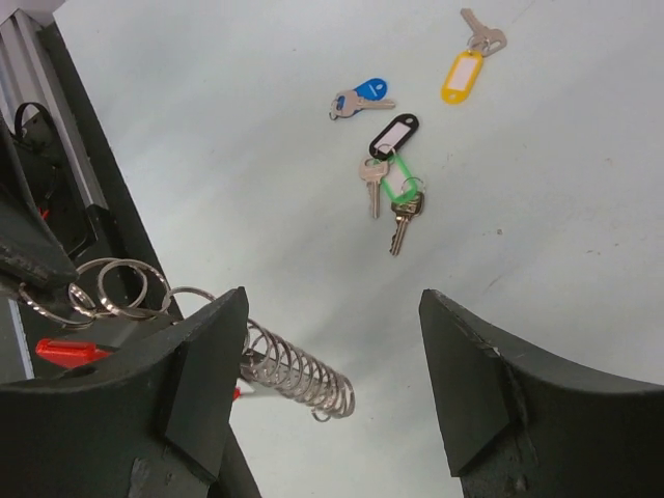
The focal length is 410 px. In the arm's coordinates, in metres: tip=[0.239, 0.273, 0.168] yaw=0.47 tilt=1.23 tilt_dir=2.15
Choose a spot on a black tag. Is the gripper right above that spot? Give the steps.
Black tag: pixel (405, 125)
Spot straight below the gripper: (400, 340)
Error right in the image ≈ 0.015 m
Error up in the image ≈ 0.166 m
Image right, in the arm's axes = (cos(yaw), sin(yaw)) = (cos(0.47), sin(0.47)) = (0.892, 0.453)
Image up, in the arm's axes = (-sin(yaw), cos(yaw)) = (-0.453, 0.892)
Move = error right × image right + error up × image up = 0.015 × (0.892, 0.453) + 0.166 × (-0.453, 0.892) = (-0.062, 0.155) m
Goal = tip + move = (0.239, 0.273) + (-0.062, 0.155) = (0.177, 0.428) m
Length of the move = √((-0.062)² + 0.155²) = 0.167 m
Lined up (within 0.02 m)? 0.167 ≥ 0.02, so no
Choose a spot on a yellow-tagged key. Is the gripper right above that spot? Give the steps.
Yellow-tagged key: pixel (464, 72)
Spot straight below the gripper: (400, 340)
Error right in the image ≈ 0.065 m
Error up in the image ≈ 0.205 m
Image right, in the arm's axes = (cos(yaw), sin(yaw)) = (cos(0.47), sin(0.47)) = (0.892, 0.453)
Image up, in the arm's axes = (-sin(yaw), cos(yaw)) = (-0.453, 0.892)
Move = error right × image right + error up × image up = 0.065 × (0.892, 0.453) + 0.205 × (-0.453, 0.892) = (-0.035, 0.212) m
Goal = tip + move = (0.239, 0.273) + (-0.035, 0.212) = (0.204, 0.485) m
Length of the move = √((-0.035)² + 0.212²) = 0.215 m
Lined up (within 0.02 m)? 0.215 ≥ 0.02, so no
